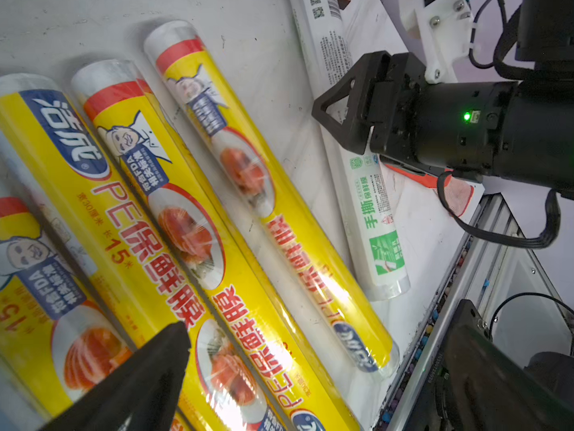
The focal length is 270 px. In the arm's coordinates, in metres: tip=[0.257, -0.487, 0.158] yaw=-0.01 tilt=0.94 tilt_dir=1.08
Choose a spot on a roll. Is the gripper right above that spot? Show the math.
Roll: at (27, 117)
Going straight down, the gripper lands at: (240, 314)
Error right in the picture ≈ -0.121 m
Error up in the picture ≈ 0.095 m
Picture right, in the arm's axes = (cos(yaw), sin(yaw)) = (cos(-0.01), sin(-0.01)) = (1.000, -0.010)
Picture up, in the arm's axes = (-sin(yaw), cos(yaw)) = (0.010, 1.000)
Move = error right * picture right + error up * picture up = -0.121 * (1.000, -0.010) + 0.095 * (0.010, 1.000) = (-0.120, 0.096) m
Target = tip + move = (0.257, -0.487) + (-0.120, 0.096) = (0.137, -0.391) m
Length of the move = sqrt((-0.120)^2 + 0.096^2) = 0.154 m
Lined up (within 0.02 m)? 0.154 >= 0.02, so no
